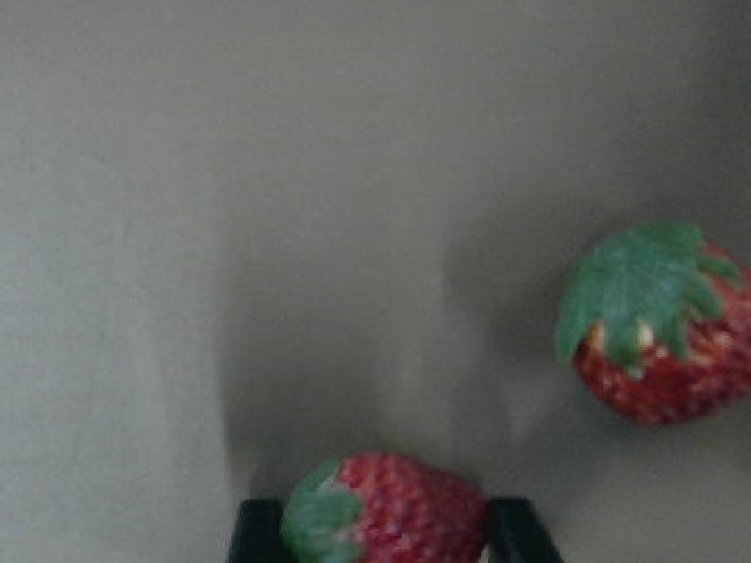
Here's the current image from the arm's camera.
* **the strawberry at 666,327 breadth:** 3.0 centimetres
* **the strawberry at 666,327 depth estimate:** 12.1 centimetres
